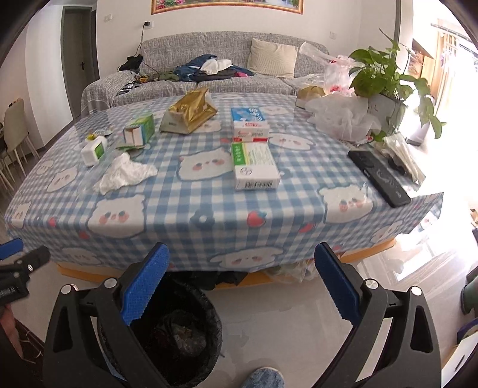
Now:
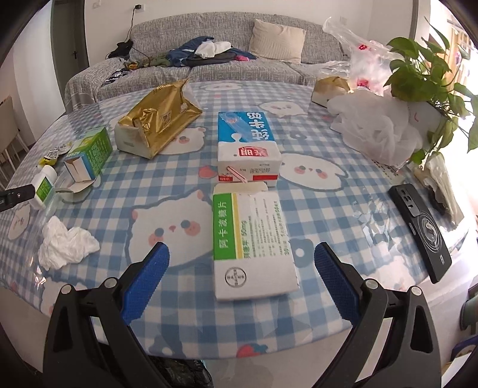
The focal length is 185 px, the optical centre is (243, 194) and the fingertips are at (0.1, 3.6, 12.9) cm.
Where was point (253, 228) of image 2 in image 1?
[254, 154]
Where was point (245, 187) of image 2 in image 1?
[249, 143]
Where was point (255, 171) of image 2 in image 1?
[254, 134]
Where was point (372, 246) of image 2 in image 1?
[332, 177]
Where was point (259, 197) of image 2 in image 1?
[257, 144]
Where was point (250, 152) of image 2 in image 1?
[251, 124]
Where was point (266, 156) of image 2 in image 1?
[261, 126]
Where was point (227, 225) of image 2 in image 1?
[240, 153]
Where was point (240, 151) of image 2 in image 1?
[246, 124]
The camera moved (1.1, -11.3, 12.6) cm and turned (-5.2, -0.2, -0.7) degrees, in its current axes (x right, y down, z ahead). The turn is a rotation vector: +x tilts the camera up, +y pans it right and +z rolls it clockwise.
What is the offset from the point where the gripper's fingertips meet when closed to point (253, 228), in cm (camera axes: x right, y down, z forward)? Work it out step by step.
Match in image 1: (254, 154)
Lens distortion: small
Corrected for the turn = (254, 154) rotated by (5.2, 0.2, 0.7) degrees = (256, 136)
Shift in y = 136 − 228 = -92 px
Pixels from centre = 136 − 194 = -58 px
Depth = (focal length × move down − pixels from centre × move ahead) ÷ shift = (185 × (-11.3) − (-58) × 12.6) ÷ (-92) = (-2090.5 − (-730.8)) ÷ (-92) = -1359.7 ÷ (-92) = 14.8 cm
Right of the camera = (x − centre x) × depth ÷ focal length = (253 − 243) × 14.8 ÷ 185 = 0.8 cm
Down from the camera = (y − centre y) × depth ÷ focal length = (228 − 194) × 14.8 ÷ 185 = 2.7 cm
From the fingertips = (right, down, depth) − fingertips = (0.8, 2.7, 14.8) − (0.1, 3.6, 12.9) = (0.7, -0.9, 1.9) cm
Is that point where the fingertips would close? no
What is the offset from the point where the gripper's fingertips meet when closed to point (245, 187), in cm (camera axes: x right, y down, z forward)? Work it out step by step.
Match in image 1: (249, 143)
Lens distortion: small
Corrected for the turn = (249, 143) rotated by (5.2, 0.2, 0.7) degrees = (251, 124)
Shift in y = 124 − 187 = -63 px
Pixels from centre = 124 − 194 = -70 px
Depth = (focal length × move down − pixels from centre × move ahead) ÷ shift = (185 × (-11.3) − (-70) × 12.6) ÷ (-63) = (-2090.5 − (-882)) ÷ (-63) = -1208.5 ÷ (-63) = 19.2 cm
Right of the camera = (x − centre x) × depth ÷ focal length = (245 − 243) × 19.2 ÷ 185 = 0.2 cm
Down from the camera = (y − centre y) × depth ÷ focal length = (187 − 194) × 19.2 ÷ 185 = -0.7 cm
From the fingertips = (right, down, depth) − fingertips = (0.2, -0.7, 19.2) − (0.1, 3.6, 12.9) = (0.1, -4.3, 6.3) cm
Is that point where the fingertips would close? no
